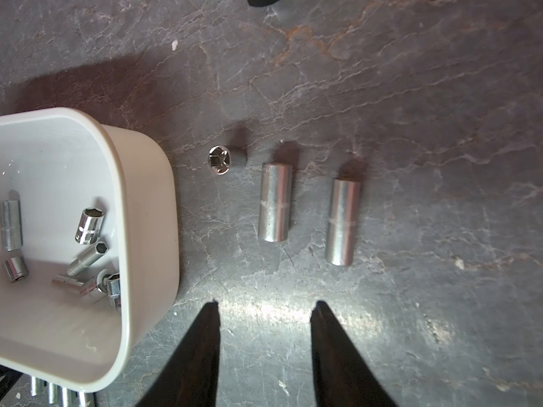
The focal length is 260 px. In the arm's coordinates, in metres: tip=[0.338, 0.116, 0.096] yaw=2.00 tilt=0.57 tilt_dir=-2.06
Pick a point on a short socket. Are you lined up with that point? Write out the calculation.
Short socket: pixel (91, 218)
Spot straight below the gripper: (309, 250)
Gap right in the image ~ -0.186 m
Gap up in the image ~ 0.008 m
Image right, in the arm's axes = (cos(yaw), sin(yaw)) = (cos(2.00), sin(2.00)) = (-0.416, 0.909)
Image up, in the arm's axes = (-sin(yaw), cos(yaw)) = (-0.909, -0.416)
Move = gap right * image right + gap up * image up = -0.186 * (-0.416, 0.909) + 0.008 * (-0.909, -0.416) = (0.070, -0.172) m
Target = tip + move = (0.338, 0.116) + (0.070, -0.172) = (0.408, -0.056) m
Length of the move = sqrt(0.070**2 + (-0.172)**2) = 0.186 m
Lined up (within 0.02 m)? 0.186 >= 0.02, so no
